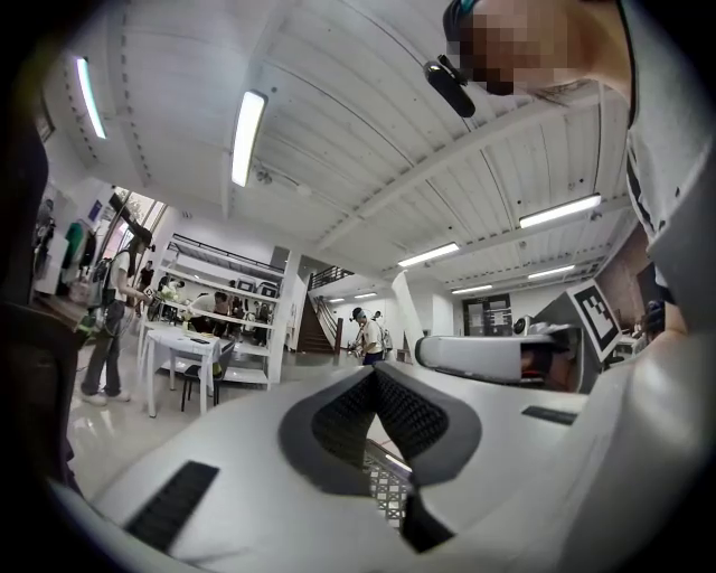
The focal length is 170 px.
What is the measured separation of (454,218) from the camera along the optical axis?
2.178 metres

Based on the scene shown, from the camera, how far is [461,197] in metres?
1.800

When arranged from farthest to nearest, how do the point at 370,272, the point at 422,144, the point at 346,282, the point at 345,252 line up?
the point at 346,282, the point at 370,272, the point at 345,252, the point at 422,144

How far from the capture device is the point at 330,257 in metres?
3.483

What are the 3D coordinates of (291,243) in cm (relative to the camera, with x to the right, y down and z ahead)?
(-142.0, -76.8, 297.3)

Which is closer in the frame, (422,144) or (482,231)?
(422,144)

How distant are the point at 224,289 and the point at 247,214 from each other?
1419mm

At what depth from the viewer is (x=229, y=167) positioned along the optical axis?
137.0cm

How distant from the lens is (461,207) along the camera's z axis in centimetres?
195.7

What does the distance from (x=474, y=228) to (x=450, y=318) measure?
3.140m

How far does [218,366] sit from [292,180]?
2.023m

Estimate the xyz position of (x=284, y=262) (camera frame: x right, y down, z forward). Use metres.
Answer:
(-3.123, -0.825, 6.014)

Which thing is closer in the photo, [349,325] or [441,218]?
[441,218]

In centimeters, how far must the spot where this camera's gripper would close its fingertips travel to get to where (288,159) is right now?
215.8

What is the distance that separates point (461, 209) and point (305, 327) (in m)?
4.431

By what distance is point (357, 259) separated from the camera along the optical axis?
12.602 ft

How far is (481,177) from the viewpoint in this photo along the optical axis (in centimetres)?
145.3

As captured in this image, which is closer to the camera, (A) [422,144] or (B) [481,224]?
(A) [422,144]

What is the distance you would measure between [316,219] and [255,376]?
2502mm

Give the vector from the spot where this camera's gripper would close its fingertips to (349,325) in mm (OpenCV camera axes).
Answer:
(-523, 1176, 4829)

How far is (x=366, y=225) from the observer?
8.512 ft

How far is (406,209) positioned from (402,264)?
1.063m

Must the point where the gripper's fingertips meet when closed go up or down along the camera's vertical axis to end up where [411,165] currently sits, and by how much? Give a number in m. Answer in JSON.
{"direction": "up", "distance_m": 1.286}

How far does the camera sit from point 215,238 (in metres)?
4.577

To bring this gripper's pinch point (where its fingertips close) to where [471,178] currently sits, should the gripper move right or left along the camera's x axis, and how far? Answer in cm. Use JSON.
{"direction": "right", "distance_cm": 114.3}

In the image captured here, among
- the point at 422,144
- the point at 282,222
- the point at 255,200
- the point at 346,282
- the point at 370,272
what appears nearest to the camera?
the point at 422,144

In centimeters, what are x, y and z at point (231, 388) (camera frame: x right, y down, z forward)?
(-167.7, 129.8, 154.8)
